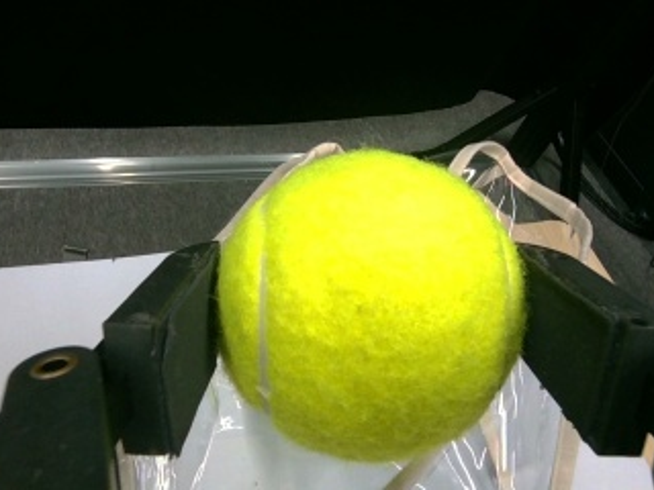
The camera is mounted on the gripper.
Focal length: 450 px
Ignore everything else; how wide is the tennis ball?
5.8 cm
